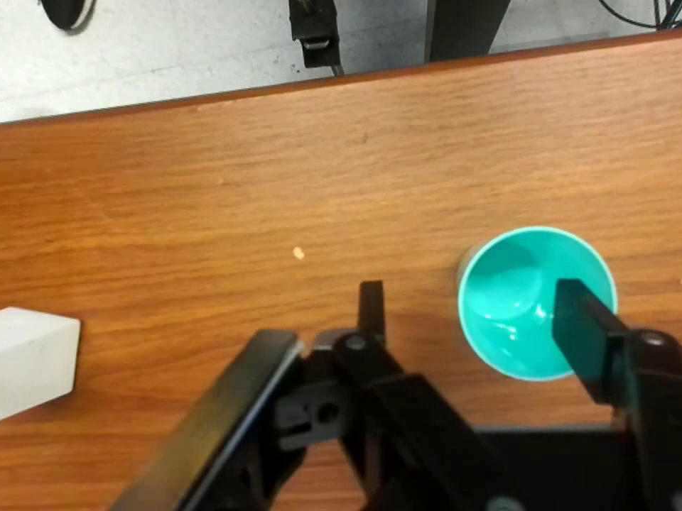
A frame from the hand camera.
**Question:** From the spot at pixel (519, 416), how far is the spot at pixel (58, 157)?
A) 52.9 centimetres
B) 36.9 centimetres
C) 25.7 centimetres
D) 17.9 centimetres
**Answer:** C) 25.7 centimetres

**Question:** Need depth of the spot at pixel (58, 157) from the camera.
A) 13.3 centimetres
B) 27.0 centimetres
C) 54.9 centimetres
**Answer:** B) 27.0 centimetres

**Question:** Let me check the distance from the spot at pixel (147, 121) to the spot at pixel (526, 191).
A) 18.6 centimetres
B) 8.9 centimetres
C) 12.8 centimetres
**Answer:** A) 18.6 centimetres

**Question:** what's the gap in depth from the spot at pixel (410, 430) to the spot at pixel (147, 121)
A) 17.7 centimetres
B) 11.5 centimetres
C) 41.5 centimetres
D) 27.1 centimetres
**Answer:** A) 17.7 centimetres

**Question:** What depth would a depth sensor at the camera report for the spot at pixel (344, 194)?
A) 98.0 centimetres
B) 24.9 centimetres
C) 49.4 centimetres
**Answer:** B) 24.9 centimetres

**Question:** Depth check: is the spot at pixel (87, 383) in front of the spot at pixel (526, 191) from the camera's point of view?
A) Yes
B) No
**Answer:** B) No

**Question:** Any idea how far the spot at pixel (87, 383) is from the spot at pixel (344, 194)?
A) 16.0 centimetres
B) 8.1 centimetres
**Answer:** A) 16.0 centimetres

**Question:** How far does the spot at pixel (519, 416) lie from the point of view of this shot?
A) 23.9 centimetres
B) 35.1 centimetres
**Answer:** A) 23.9 centimetres

